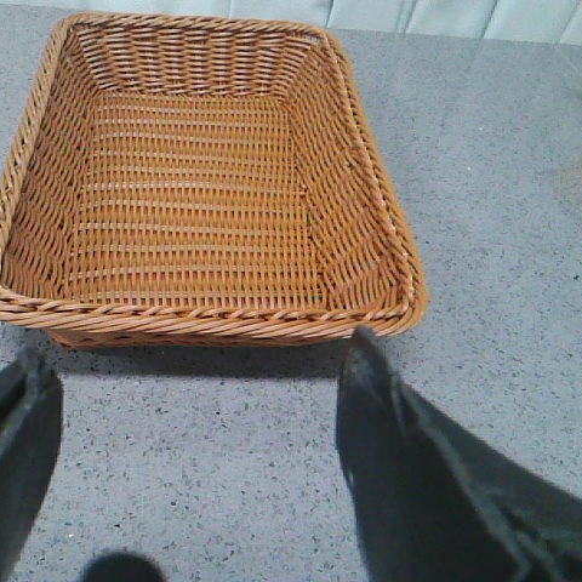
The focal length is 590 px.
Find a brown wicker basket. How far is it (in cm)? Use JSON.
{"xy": [194, 193], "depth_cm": 44.9}
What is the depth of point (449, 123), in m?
0.57
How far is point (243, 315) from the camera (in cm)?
30.0
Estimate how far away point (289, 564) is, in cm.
28.4
